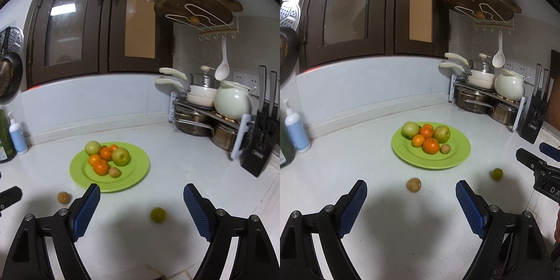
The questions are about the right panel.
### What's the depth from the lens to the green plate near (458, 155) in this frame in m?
Somewhere near 0.326 m.

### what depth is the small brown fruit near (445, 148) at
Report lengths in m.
Maybe 0.333 m.

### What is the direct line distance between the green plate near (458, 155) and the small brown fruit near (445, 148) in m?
Somewhere around 0.037 m.

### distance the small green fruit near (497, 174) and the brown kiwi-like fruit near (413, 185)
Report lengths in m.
Best guess: 0.197 m.

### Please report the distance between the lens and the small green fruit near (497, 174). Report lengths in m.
That's 0.265 m.

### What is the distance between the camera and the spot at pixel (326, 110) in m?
Its depth is about 0.385 m.

